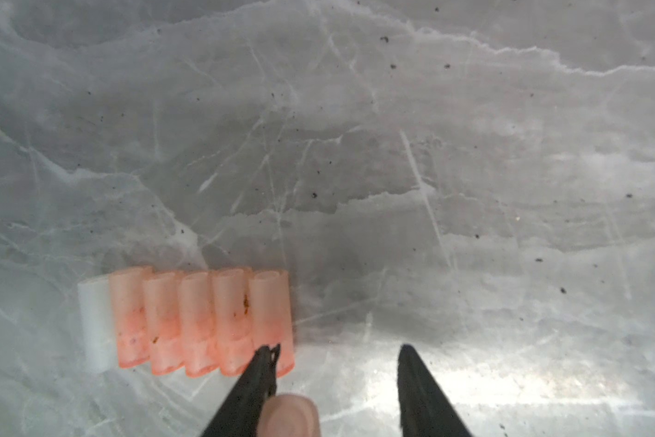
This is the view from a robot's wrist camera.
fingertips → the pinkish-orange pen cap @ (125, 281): 93 millimetres.
